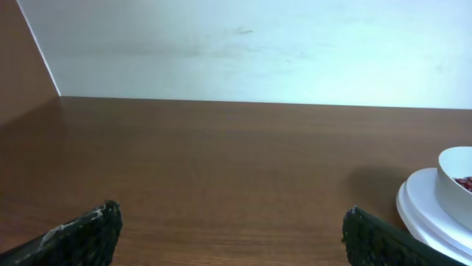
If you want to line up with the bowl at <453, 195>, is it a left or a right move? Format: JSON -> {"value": "right"}
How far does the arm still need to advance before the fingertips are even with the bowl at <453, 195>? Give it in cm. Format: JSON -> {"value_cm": 11.6}
